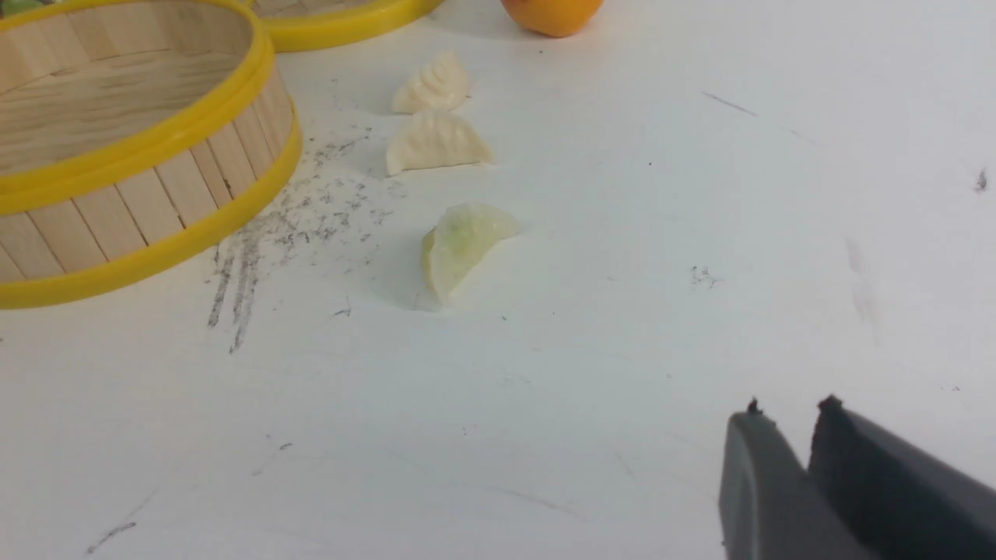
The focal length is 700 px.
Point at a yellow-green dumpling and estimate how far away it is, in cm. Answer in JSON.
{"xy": [459, 241], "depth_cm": 31.7}
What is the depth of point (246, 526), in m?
0.24
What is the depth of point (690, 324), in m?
0.28
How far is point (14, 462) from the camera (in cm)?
27.5
